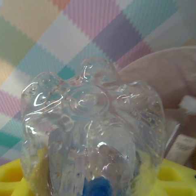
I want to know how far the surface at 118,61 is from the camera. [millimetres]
About 417 mm from the camera.
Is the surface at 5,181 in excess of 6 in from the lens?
No.
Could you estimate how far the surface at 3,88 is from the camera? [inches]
I'd say 16.2 in.
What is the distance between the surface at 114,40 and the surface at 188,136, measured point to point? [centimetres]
They're about 24.9 cm apart.
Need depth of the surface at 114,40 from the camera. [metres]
0.373 m.
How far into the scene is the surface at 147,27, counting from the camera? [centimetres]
It's roughly 36.7 cm from the lens.
